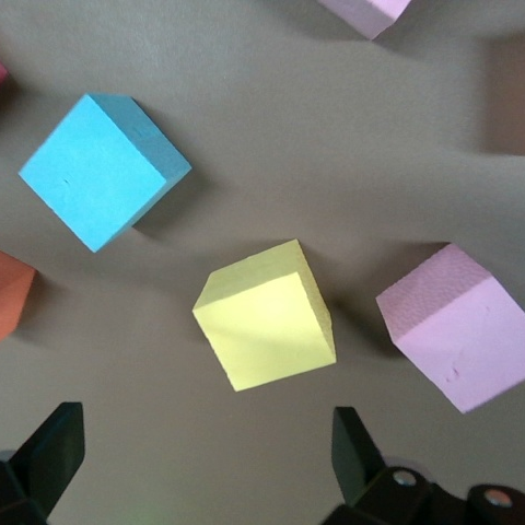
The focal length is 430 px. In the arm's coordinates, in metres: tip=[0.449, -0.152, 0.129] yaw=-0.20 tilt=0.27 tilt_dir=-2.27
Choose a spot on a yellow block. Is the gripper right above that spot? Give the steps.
Yellow block: pixel (259, 311)
Spot straight below the gripper: (235, 332)
Error right in the image ≈ 0.013 m
Error up in the image ≈ 0.014 m
Image right, in the arm's axes = (cos(yaw), sin(yaw)) = (cos(-0.20), sin(-0.20)) = (0.980, -0.199)
Image up, in the arm's axes = (-sin(yaw), cos(yaw)) = (0.199, 0.980)
Move = error right · image right + error up · image up = 0.013 · (0.980, -0.199) + 0.014 · (0.199, 0.980) = (0.016, 0.011) m
Goal = tip + move = (0.449, -0.152) + (0.016, 0.011) = (0.465, -0.141) m
Length of the move = √(0.016² + 0.011²) = 0.019 m
Lined up (within 0.02 m)? 0.019 < 0.02, so yes
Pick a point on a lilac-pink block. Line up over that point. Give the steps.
Lilac-pink block: pixel (454, 322)
Spot straight below the gripper: (235, 332)
Error right in the image ≈ 0.117 m
Error up in the image ≈ 0.011 m
Image right, in the arm's axes = (cos(yaw), sin(yaw)) = (cos(-0.20), sin(-0.20)) = (0.980, -0.199)
Image up, in the arm's axes = (-sin(yaw), cos(yaw)) = (0.199, 0.980)
Move = error right · image right + error up · image up = 0.117 · (0.980, -0.199) + 0.011 · (0.199, 0.980) = (0.117, -0.013) m
Goal = tip + move = (0.449, -0.152) + (0.117, -0.013) = (0.566, -0.165) m
Length of the move = √(0.117² + (-0.013)²) = 0.118 m
Lined up to begin with (within 0.02 m)? 0.118 ≥ 0.02, so no
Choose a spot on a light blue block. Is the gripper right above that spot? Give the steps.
Light blue block: pixel (106, 163)
Spot straight below the gripper: (235, 332)
Error right in the image ≈ -0.066 m
Error up in the image ≈ 0.094 m
Image right, in the arm's axes = (cos(yaw), sin(yaw)) = (cos(-0.20), sin(-0.20)) = (0.980, -0.199)
Image up, in the arm's axes = (-sin(yaw), cos(yaw)) = (0.199, 0.980)
Move = error right · image right + error up · image up = -0.066 · (0.980, -0.199) + 0.094 · (0.199, 0.980) = (-0.046, 0.105) m
Goal = tip + move = (0.449, -0.152) + (-0.046, 0.105) = (0.403, -0.047) m
Length of the move = √((-0.046)² + 0.105²) = 0.115 m
Lined up (within 0.02 m)? 0.115 ≥ 0.02, so no
